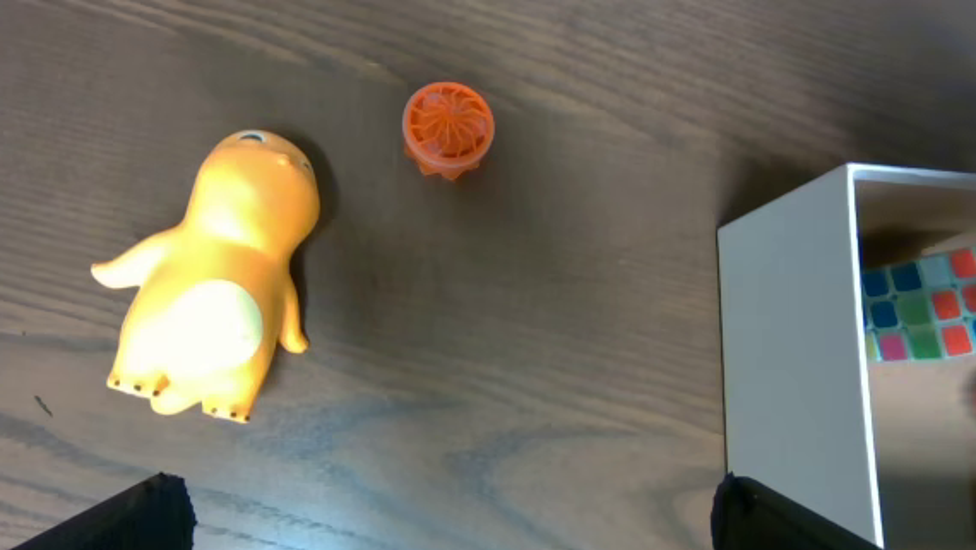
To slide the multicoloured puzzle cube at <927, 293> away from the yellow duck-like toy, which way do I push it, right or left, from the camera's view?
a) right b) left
a) right
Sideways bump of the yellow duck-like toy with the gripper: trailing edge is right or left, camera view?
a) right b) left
a) right
